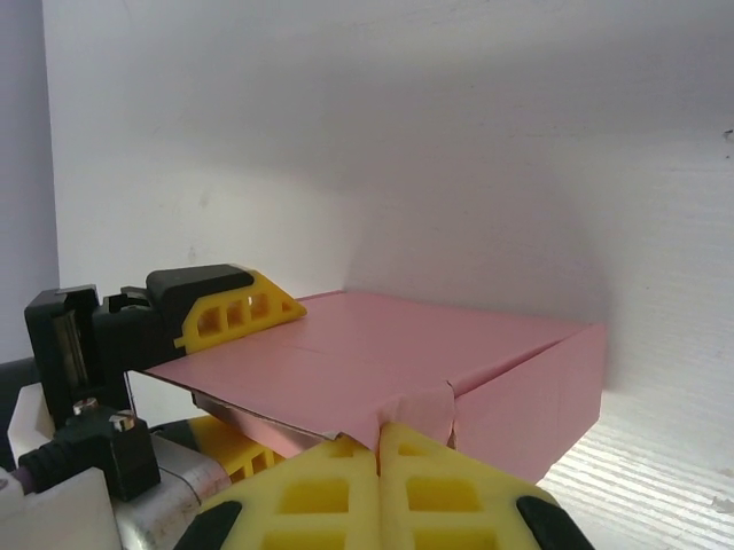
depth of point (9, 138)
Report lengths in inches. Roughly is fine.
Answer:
22
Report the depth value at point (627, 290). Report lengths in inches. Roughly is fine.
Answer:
7
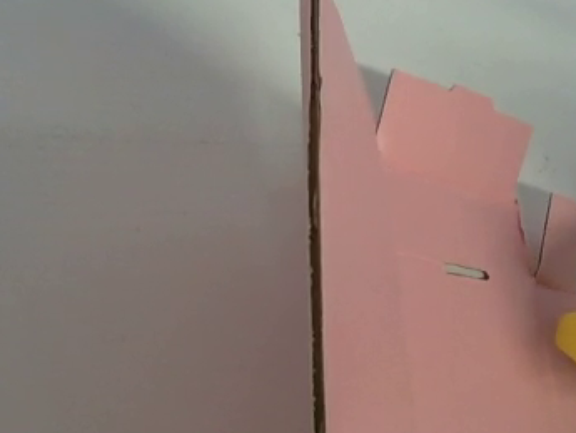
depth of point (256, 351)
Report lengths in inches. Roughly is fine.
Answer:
8
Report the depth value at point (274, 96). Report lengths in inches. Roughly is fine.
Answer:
10
